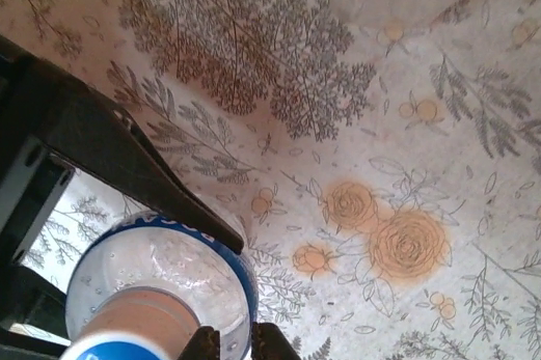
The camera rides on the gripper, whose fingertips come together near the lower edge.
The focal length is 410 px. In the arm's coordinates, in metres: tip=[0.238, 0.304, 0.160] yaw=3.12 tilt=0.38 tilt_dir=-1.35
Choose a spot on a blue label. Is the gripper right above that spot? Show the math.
Blue label: at (226, 257)
Where the gripper would land: (245, 299)
Offset right in the picture ≈ -0.006 m
Offset up in the picture ≈ 0.013 m
Picture right, in the arm's axes = (cos(yaw), sin(yaw)) = (cos(3.12), sin(3.12)) = (-1.000, 0.022)
Picture up, in the arm's axes = (-sin(yaw), cos(yaw)) = (-0.022, -1.000)
Move = offset right × picture right + offset up × picture up = -0.006 × (-1.000, 0.022) + 0.013 × (-0.022, -1.000) = (0.006, -0.013) m
Goal = tip + move = (0.238, 0.304) + (0.006, -0.013) = (0.244, 0.291) m
Length of the move = √(0.006² + (-0.013)²) = 0.014 m
Lined up (within 0.02 m)? 0.014 < 0.02, so yes
